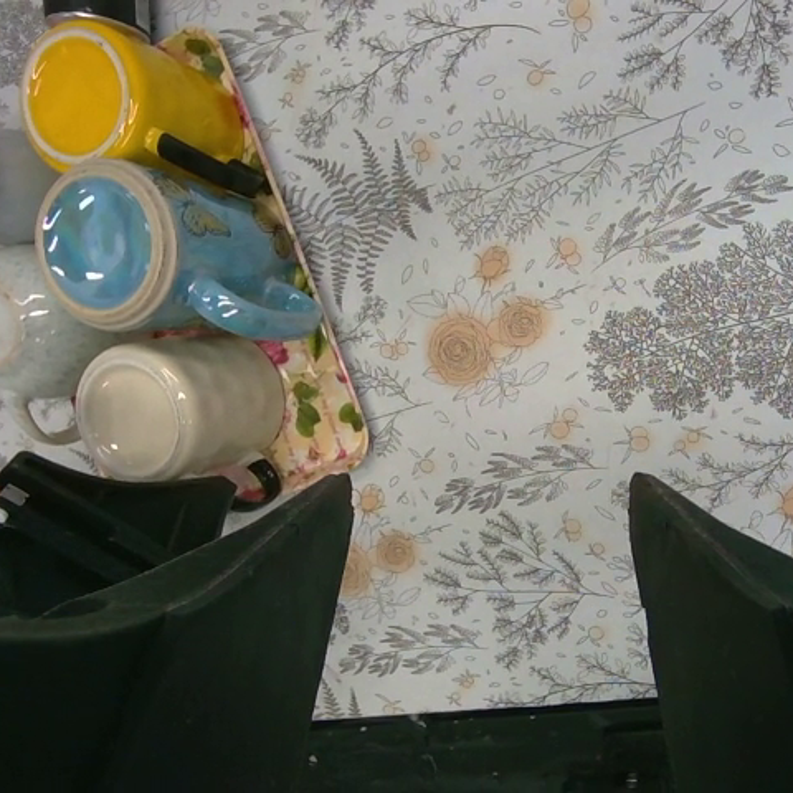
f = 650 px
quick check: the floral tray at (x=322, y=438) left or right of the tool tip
Left.
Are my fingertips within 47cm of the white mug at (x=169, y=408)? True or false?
True.
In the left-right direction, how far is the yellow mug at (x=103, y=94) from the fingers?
20.7cm to the left.
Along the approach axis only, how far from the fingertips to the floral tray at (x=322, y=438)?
17.7cm.
